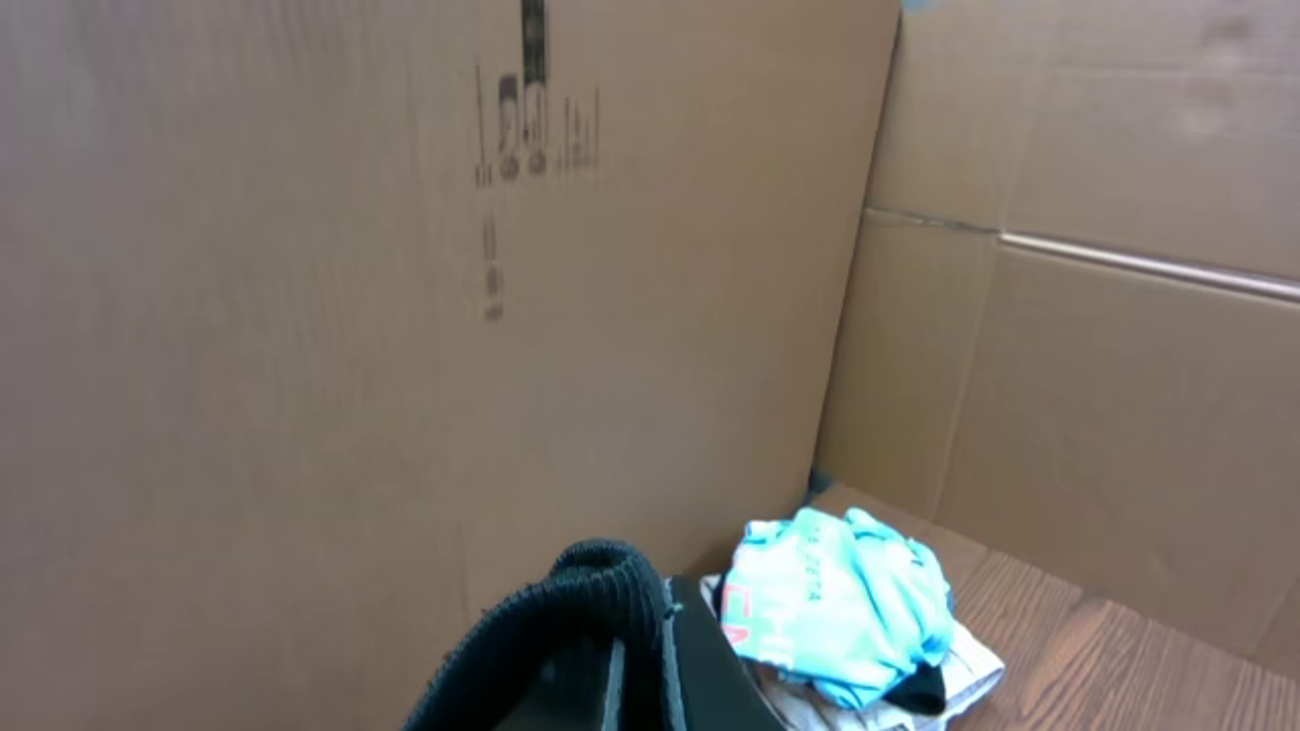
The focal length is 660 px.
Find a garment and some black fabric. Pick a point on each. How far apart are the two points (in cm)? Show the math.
Garment: at (837, 612), depth ~ 66.5 cm
Black fabric: at (919, 693), depth ~ 65.1 cm
Difference in the image plane ~ 10.9 cm
Depth difference = 66.5 - 65.1 = 1.4 cm
Total distance = sqrt(difference in the image plane**2 + depth difference**2) = sqrt(10.9**2 + 1.4**2) = 11.0 cm
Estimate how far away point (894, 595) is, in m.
0.68
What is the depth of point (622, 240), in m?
0.57
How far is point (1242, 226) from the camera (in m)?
0.67
